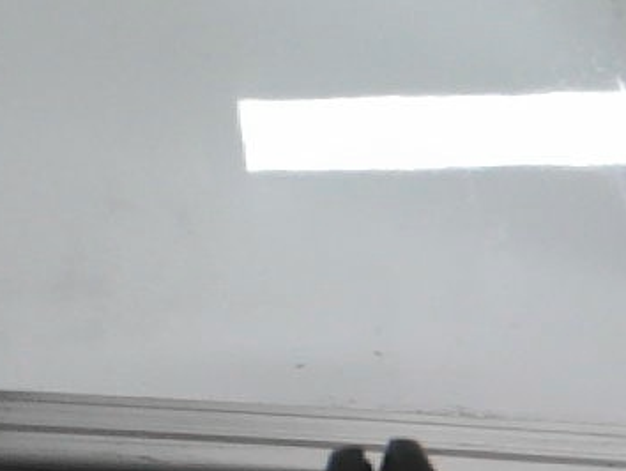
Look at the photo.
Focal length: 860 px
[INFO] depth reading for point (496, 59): 10.8 inches
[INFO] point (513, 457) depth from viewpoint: 8.9 inches
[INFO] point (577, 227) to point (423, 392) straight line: 2.7 inches
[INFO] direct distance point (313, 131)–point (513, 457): 4.5 inches
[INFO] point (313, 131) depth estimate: 10.7 inches
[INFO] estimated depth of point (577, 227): 10.0 inches
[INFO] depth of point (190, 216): 10.4 inches
